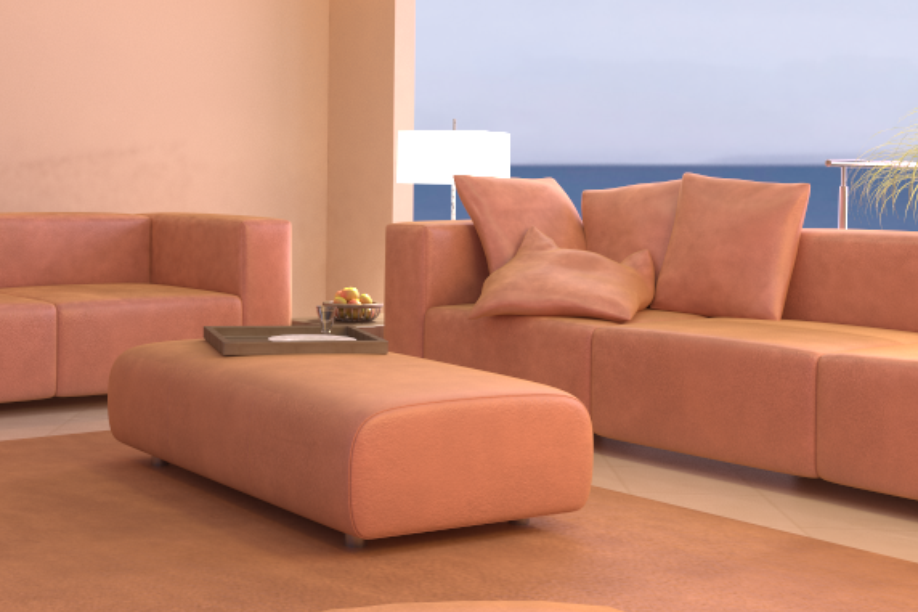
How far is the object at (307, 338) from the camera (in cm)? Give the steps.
Edges: (268, 338), (357, 339)
Actual size ≈ 24.2 cm
Apparent size = √((357 − 268)² + (339 − 338)²) = 89 px
Focal length ≈ 1420 px
Distance from the camera = focal length × actual size / apparent size = 1420 × 24.2 / 89 = 386.1 cm
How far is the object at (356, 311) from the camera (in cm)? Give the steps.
Edges: (321, 306), (383, 310)
Actual size ≈ 24.1 cm
Apparent size = √((383 − 321)² + (310 − 306)²) = 62 px
Distance from the camera = focal length × actual size / apparent size = 1420 × 24.1 / 62 = 552.0 cm
